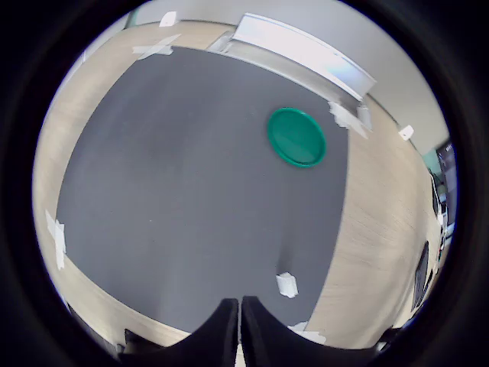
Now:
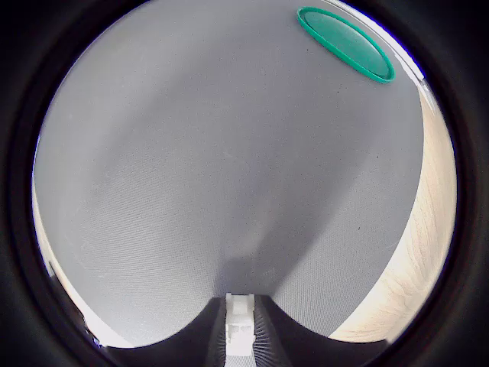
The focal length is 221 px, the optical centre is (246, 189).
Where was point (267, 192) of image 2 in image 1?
[278, 237]
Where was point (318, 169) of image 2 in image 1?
[291, 224]
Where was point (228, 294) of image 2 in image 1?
[275, 276]
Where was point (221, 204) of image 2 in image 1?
[265, 246]
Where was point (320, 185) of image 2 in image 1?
[293, 229]
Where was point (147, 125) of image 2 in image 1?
[228, 226]
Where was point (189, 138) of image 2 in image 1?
[247, 227]
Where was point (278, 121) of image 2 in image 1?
[275, 212]
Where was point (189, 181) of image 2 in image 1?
[253, 242]
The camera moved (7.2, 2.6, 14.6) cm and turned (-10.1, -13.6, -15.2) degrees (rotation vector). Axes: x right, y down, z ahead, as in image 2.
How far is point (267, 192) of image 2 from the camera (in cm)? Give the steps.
In image 1: (278, 237)
Lens distortion: small
Corrected for the turn = (278, 237) rotated by (10.1, 13.6, 15.2) degrees = (323, 213)
Parallax in x = 323 − 267 = 56 px
Pixels from centre = 323 − 246 = 77 px
Depth = (focal length × move right − pixels from centre × move ahead) / parallax = (221 × 7.2 − 77 × 14.6) / 56 = (1591.2 − 1124.2) / 56 = 467 / 56 = 8.3 cm
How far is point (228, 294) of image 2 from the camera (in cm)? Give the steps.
In image 1: (275, 276)
Lens distortion: too large to triangulate
Depth ≈ 8.0 cm
